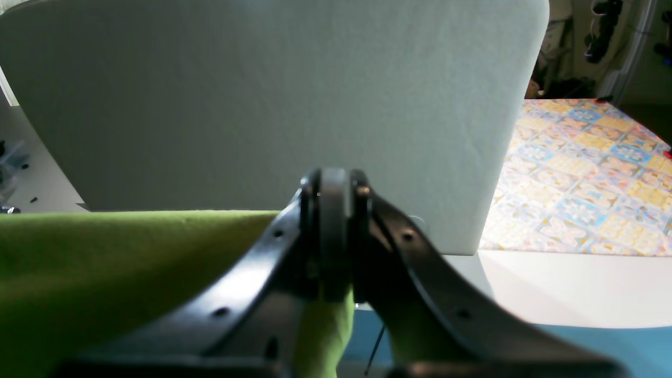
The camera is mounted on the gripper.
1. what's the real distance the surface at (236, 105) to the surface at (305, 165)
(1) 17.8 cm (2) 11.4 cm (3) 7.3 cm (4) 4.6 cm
(2) 11.4 cm
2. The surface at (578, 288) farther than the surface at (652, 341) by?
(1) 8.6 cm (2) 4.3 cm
(1) 8.6 cm
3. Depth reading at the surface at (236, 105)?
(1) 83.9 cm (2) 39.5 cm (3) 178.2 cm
(2) 39.5 cm
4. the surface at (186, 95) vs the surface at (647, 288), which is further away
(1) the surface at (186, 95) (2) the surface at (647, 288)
(2) the surface at (647, 288)
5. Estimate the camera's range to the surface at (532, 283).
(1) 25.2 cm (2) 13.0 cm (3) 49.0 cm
(3) 49.0 cm
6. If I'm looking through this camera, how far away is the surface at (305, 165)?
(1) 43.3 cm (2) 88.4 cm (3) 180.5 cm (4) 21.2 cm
(1) 43.3 cm
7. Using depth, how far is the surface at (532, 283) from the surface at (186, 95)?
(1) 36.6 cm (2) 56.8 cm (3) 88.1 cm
(2) 56.8 cm
